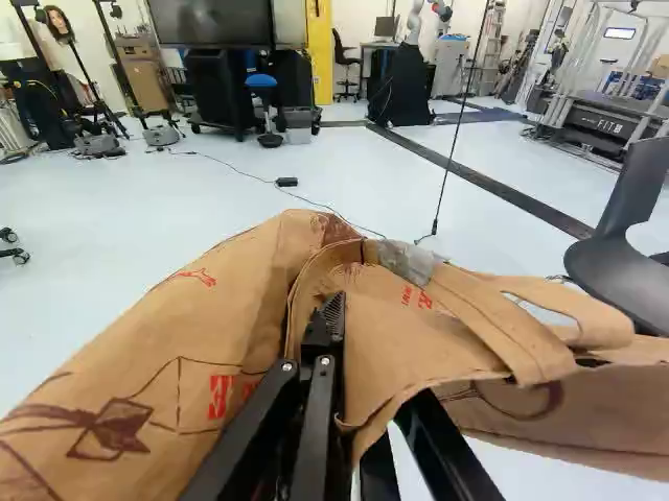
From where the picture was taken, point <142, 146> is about 3.18 metres away.
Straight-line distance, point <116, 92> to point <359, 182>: 4.98 metres.
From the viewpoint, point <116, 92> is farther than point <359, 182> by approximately 1.74 metres.
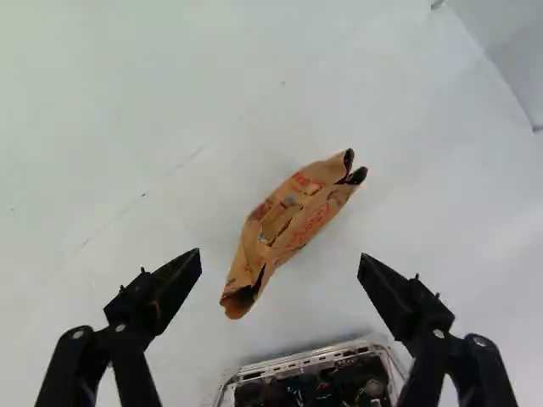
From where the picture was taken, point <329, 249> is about 0.68 metres away.
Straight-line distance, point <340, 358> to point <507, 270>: 0.64 metres.
